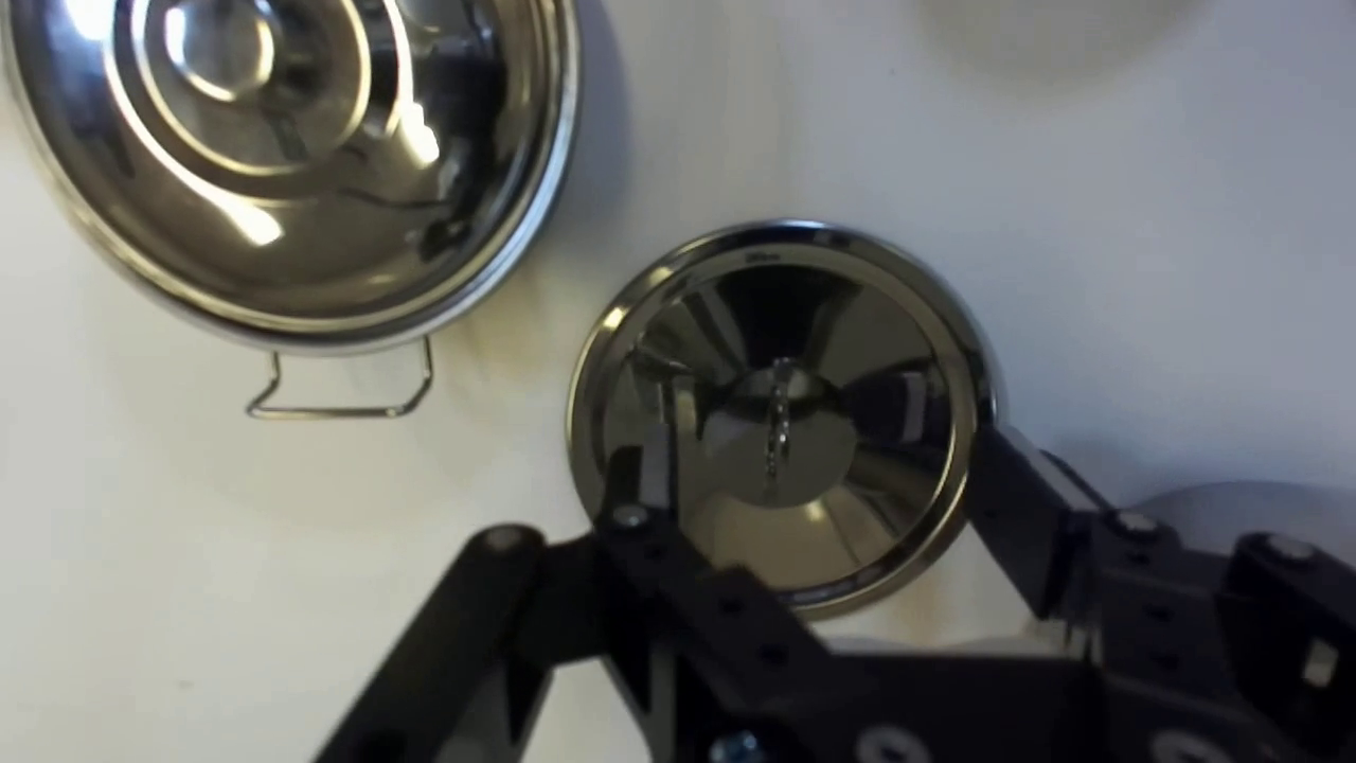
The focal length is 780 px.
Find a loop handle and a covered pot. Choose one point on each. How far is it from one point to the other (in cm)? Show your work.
Loop handle: pixel (779, 423), depth ≈ 17.8 cm
Covered pot: pixel (298, 160), depth ≈ 13.0 cm
Gap across the image ≈ 9.8 cm
Depth gap = 17.8 - 13.0 = 4.8 cm
Total distance = √(gap across the image² + depth gap²) = √(9.8² + 4.8²) = 10.9 cm
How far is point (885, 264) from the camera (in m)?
0.168
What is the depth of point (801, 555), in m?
0.186
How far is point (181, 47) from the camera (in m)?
0.123
